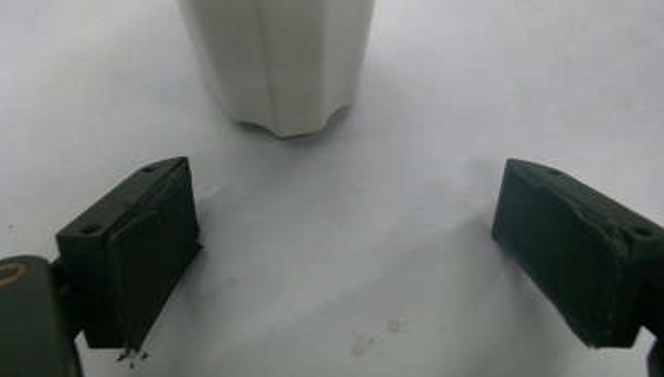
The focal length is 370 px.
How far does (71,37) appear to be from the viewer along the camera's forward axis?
12.7 cm

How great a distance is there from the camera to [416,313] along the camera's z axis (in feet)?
0.308

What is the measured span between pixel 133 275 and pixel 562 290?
80 mm

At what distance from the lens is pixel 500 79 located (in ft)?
0.422

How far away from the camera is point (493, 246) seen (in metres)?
0.102

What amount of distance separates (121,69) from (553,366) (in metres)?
0.155

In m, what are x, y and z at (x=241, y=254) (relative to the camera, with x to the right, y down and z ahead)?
(-0.024, 0.018, 0.098)

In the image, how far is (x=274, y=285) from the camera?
0.311 ft

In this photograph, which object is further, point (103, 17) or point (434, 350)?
point (103, 17)

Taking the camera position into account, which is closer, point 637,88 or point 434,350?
point 434,350

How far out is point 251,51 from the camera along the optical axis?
8.1 centimetres

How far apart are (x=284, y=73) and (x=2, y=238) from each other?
0.088 m

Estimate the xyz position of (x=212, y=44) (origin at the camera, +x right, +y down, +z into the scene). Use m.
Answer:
(-0.027, -0.032, 0.080)

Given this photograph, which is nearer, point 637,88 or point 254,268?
point 254,268

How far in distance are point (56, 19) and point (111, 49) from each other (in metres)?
0.028

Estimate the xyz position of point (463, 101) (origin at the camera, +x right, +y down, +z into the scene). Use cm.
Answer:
(4.4, -2.9, 12.4)

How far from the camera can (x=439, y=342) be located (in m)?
0.091

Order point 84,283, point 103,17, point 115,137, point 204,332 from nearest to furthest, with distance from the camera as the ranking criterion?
point 84,283
point 204,332
point 115,137
point 103,17

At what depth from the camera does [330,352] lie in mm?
89

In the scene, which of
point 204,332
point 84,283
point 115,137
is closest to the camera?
point 84,283

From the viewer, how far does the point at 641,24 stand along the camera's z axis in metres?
0.144

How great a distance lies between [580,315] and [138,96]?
13.1 centimetres

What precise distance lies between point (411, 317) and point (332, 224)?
0.032 m
